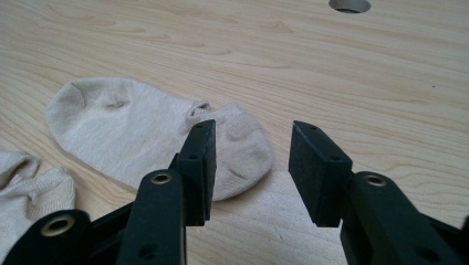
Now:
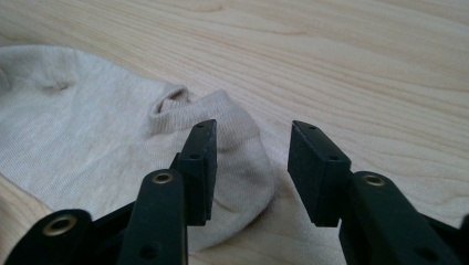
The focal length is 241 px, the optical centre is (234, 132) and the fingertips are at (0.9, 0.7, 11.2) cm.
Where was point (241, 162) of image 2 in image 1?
[250, 144]
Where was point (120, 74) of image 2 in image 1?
[161, 95]
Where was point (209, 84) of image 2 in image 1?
[224, 101]
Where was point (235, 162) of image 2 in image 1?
[246, 145]
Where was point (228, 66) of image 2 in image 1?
[237, 90]
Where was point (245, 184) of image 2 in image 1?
[252, 160]
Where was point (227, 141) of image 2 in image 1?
[239, 132]
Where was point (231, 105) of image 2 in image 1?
[241, 111]
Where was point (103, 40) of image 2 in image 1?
[145, 75]
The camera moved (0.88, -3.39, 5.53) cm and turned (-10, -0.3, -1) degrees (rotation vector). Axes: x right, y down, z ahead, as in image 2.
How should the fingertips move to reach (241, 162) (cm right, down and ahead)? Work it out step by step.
Same point in image 1: (250, 144)
Lens distortion: small
Corrected for the turn = (250, 144) rotated by (10, 0.3, 1) degrees = (252, 102)
Disparity in y = 102 - 162 = -60 px
Pixels from centre = 102 - 132 = -30 px
Depth = (focal length · move down - pixels from centre · move ahead) / disparity = (241 · (-3.39) - (-30) · 5.53) / (-60) = (-816.99 - (-165.9)) / (-60) = -651.09 / (-60) = 10.9 cm
Right of the camera = (x - centre x) · depth / focal length = (241 - 234) · 10.9 / 241 = 0.3 cm
Down from the camera = (y - centre y) · depth / focal length = (162 - 132) · 10.9 / 241 = 1.4 cm
From the fingertips = (right, down, depth) - fingertips = (0.3, 1.4, 10.9) - (0.9, 0.7, 11.2) = (-0.6, 0.7, -0.3) cm
Between the fingers? yes
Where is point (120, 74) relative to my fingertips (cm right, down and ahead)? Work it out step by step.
Same point in image 1: (161, 95)
Lens distortion: small
Corrected for the turn = (161, 95) rotated by (10, 0.3, 1) degrees = (160, 49)
Disparity in x = 160 - 120 = 40 px
Pixels from centre = 160 - 234 = -74 px
Depth = (focal length · move right - pixels from centre · move ahead) / disparity = (241 · 0.88 - (-74) · 5.53) / 40 = (212.08 - (-409.22)) / 40 = 621.3 / 40 = 15.5 cm
Right of the camera = (x - centre x) · depth / focal length = (120 - 234) · 15.5 / 241 = -7.3 cm
Down from the camera = (y - centre y) · depth / focal length = (74 - 132) · 15.5 / 241 = -3.7 cm
From the fingertips = (right, down, depth) - fingertips = (-7.3, -3.7, 15.5) - (0.9, 0.7, 11.2) = (-8.2, -4.4, 4.3) cm
Between the fingers? no
